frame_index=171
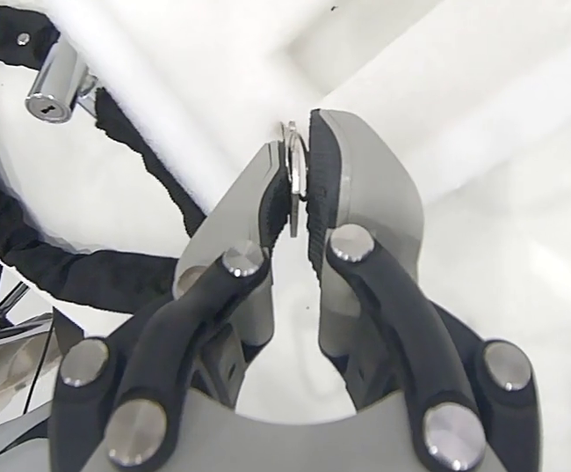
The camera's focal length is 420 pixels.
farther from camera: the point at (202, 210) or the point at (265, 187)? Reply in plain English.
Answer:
The point at (202, 210) is the more distant one.
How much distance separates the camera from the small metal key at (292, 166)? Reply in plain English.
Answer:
Close to 4.6 inches.
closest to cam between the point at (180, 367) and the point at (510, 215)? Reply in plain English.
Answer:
That's the point at (180, 367).
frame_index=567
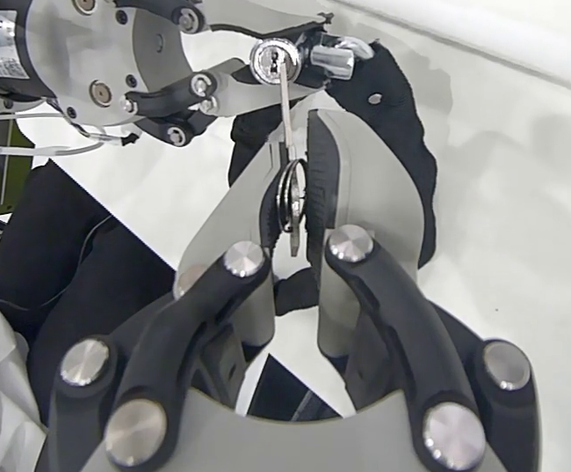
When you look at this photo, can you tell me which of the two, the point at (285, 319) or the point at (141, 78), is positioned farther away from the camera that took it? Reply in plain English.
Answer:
The point at (285, 319), it's more distant.
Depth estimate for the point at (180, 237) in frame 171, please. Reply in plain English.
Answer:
9.5 inches from the camera.
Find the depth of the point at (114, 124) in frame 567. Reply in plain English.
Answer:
The depth is 7.0 inches.
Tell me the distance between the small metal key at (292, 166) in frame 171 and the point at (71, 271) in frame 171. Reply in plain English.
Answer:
Somewhere around 8.1 inches.
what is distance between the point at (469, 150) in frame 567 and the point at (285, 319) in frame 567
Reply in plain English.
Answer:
Approximately 7.5 inches.
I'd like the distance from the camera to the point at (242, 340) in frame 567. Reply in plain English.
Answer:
That's 3.7 inches.
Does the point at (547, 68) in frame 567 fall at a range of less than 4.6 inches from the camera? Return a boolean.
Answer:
false
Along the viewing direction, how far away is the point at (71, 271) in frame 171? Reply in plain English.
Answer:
The depth is 10.6 inches.
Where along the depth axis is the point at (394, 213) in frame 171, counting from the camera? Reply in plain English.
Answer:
About 3.3 inches.
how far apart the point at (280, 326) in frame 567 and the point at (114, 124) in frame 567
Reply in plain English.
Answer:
roughly 8.5 inches
